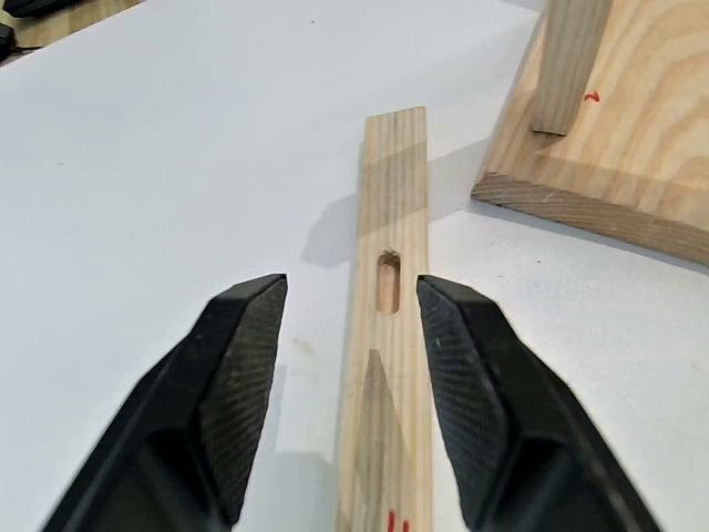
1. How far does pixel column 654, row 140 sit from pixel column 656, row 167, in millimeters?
About 16 millimeters
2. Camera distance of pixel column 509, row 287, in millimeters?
About 159 millimeters
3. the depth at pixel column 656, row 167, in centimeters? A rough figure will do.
About 15 centimeters
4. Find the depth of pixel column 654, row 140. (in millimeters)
About 153 millimeters
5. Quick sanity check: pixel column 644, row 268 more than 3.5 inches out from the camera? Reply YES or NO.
YES
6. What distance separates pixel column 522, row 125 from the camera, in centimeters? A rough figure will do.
About 17 centimeters
